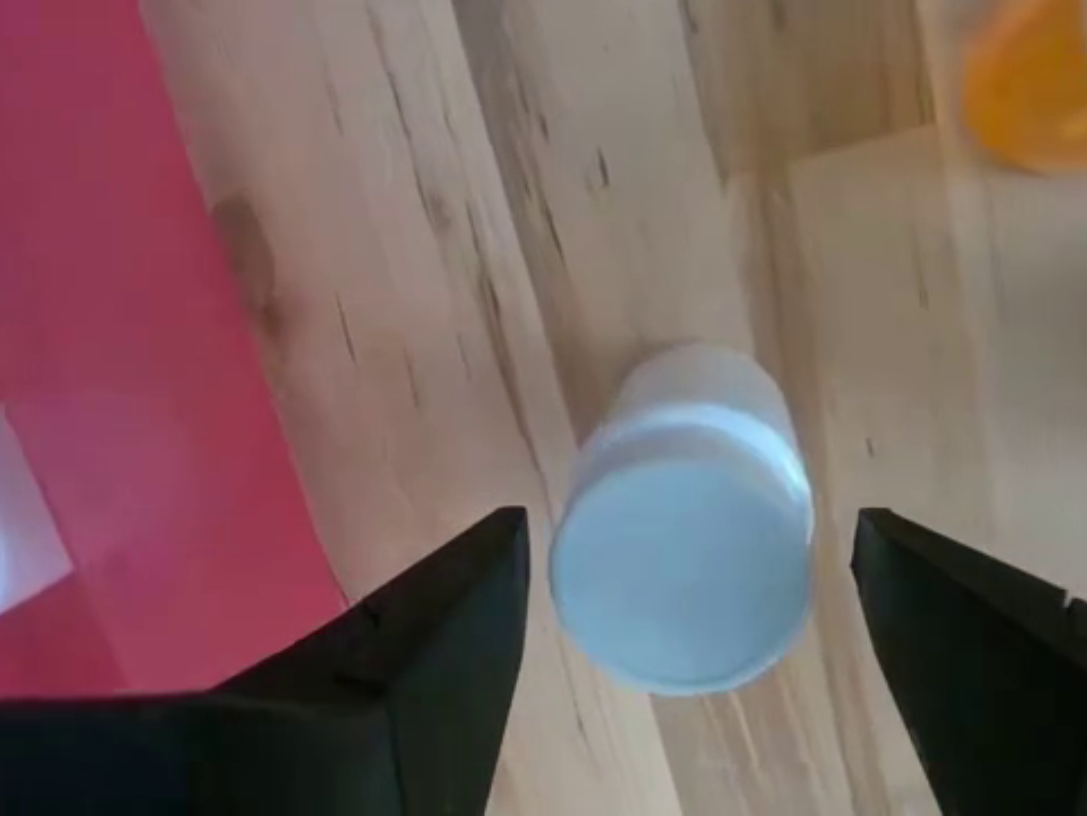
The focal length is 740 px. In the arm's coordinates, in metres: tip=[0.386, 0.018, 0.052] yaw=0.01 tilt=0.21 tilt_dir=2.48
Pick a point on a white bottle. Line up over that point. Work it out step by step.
White bottle: at (682, 545)
Spot straight below the gripper: (705, 532)
Gap right in the picture ≈ -0.002 m
Gap up in the picture ≈ 0.004 m
Picture right, in the arm's axes = (cos(yaw), sin(yaw)) = (cos(0.01), sin(0.01)) = (1.000, 0.010)
Picture up, in the arm's axes = (-sin(yaw), cos(yaw)) = (-0.010, 1.000)
Move = gap right × picture right + gap up × picture up = -0.002 × (1.000, 0.010) + 0.004 × (-0.010, 1.000) = (-0.002, 0.004) m
Target = tip + move = (0.386, 0.018) + (-0.002, 0.004) = (0.384, 0.022) m
Distance to move = √((-0.002)² + 0.004²) = 0.004 m
Lined up to begin with (within 0.02 m)? 0.004 < 0.02, so yes
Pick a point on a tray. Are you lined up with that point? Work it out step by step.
Tray: at (55, 295)
Spot straight below the gripper: (705, 532)
Gap right in the picture ≈ -0.106 m
Gap up in the picture ≈ 0.034 m
Picture right, in the arm's axes = (cos(yaw), sin(yaw)) = (cos(0.01), sin(0.01)) = (1.000, 0.010)
Picture up, in the arm's axes = (-sin(yaw), cos(yaw)) = (-0.010, 1.000)
Move = gap right × picture right + gap up × picture up = -0.106 × (1.000, 0.010) + 0.034 × (-0.010, 1.000) = (-0.106, 0.033) m
Target = tip + move = (0.386, 0.018) + (-0.106, 0.033) = (0.280, 0.051) m
Distance to move = √((-0.106)² + 0.033²) = 0.111 m
Lined up (within 0.02 m)? 0.111 ≥ 0.02, so no
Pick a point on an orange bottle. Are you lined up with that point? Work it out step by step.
Orange bottle: at (1051, 91)
Spot straight below the gripper: (705, 532)
Gap right in the picture ≈ 0.053 m
Gap up in the picture ≈ 0.067 m
Picture right, in the arm's axes = (cos(yaw), sin(yaw)) = (cos(0.01), sin(0.01)) = (1.000, 0.010)
Picture up, in the arm's axes = (-sin(yaw), cos(yaw)) = (-0.010, 1.000)
Move = gap right × picture right + gap up × picture up = 0.053 × (1.000, 0.010) + 0.067 × (-0.010, 1.000) = (0.052, 0.068) m
Target = tip + move = (0.386, 0.018) + (0.052, 0.068) = (0.438, 0.086) m
Distance to move = √(0.052² + 0.068²) = 0.086 m
Lined up (within 0.02 m)? 0.086 ≥ 0.02, so no
